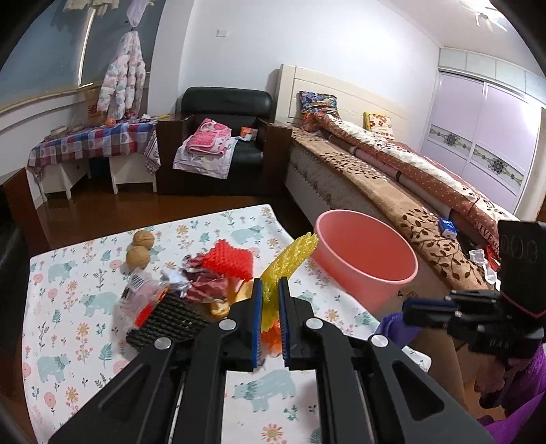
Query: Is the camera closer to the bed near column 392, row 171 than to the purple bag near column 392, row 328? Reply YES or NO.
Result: NO
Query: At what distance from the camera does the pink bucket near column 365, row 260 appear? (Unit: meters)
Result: 0.484 m
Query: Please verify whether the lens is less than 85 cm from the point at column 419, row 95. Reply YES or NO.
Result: NO
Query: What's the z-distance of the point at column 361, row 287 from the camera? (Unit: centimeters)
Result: 29.7 cm
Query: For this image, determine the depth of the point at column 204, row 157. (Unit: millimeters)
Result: 1235 mm
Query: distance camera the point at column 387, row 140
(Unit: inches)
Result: 70.0 in
